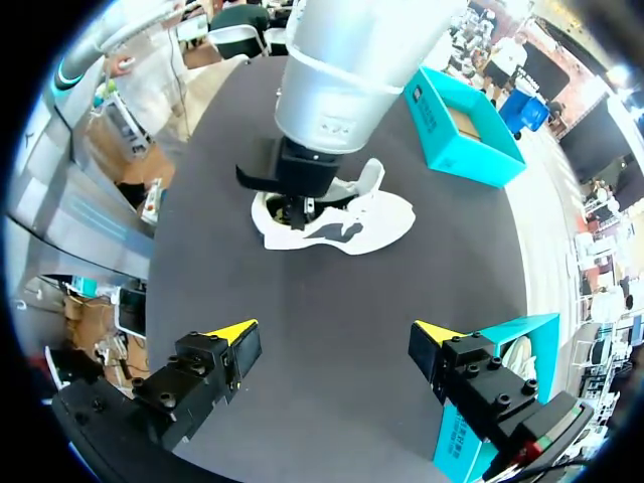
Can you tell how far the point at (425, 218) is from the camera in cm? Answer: The point at (425, 218) has a depth from the camera of 43.7 centimeters.
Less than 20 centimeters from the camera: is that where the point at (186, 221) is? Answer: nope
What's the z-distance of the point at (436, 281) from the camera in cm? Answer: By my estimate, the point at (436, 281) is 40.1 centimeters from the camera.
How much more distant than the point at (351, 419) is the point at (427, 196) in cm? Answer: Compared with the point at (351, 419), the point at (427, 196) is farther from the lens by 15.3 centimeters.
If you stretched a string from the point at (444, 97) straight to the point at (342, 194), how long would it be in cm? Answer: Between the point at (444, 97) and the point at (342, 194), the distance is 65.7 centimeters.
